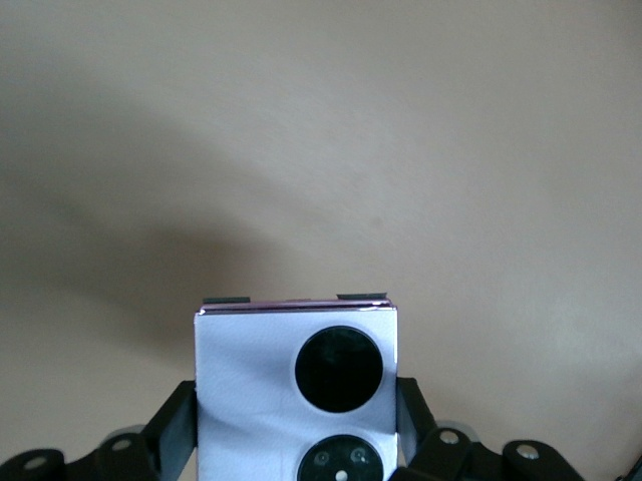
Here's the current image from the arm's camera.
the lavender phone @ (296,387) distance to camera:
140 millimeters.
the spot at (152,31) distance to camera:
223 millimeters.
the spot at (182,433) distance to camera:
133 millimeters.
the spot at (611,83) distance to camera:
311 millimeters.
